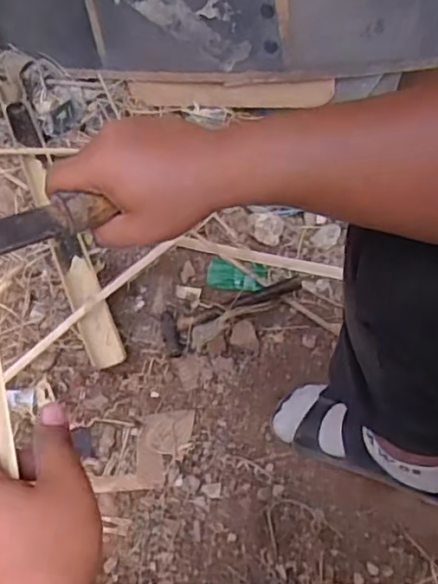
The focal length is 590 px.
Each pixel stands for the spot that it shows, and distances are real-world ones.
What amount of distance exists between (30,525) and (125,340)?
0.657 metres

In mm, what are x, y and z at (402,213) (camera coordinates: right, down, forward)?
(123, -54, 404)

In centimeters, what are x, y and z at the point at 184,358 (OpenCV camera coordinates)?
(-5.4, 9.9, 92.0)

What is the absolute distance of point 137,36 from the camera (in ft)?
3.838

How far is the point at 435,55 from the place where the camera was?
1018 millimetres

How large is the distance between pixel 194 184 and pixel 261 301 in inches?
22.31

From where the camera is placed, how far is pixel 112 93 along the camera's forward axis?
1.231m

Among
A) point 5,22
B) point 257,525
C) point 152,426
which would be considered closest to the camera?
point 257,525

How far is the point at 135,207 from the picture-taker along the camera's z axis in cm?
39.5

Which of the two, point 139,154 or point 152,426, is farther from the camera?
point 152,426

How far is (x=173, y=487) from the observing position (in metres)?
0.807

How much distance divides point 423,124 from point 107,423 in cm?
64.1

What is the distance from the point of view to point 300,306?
38.76 inches

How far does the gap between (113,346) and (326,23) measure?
2.147 feet

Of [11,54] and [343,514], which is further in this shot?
[11,54]

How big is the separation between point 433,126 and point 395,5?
716 millimetres

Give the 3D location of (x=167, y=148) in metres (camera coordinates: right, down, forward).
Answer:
(-0.035, -0.098, 0.391)

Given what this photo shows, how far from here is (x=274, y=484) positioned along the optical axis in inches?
32.03

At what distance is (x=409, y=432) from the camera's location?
2.204 ft

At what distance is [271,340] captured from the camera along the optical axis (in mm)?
944

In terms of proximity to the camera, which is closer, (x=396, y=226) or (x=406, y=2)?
(x=396, y=226)

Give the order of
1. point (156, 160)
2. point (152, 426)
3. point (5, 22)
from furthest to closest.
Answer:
point (5, 22), point (152, 426), point (156, 160)

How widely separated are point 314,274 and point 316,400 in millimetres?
249
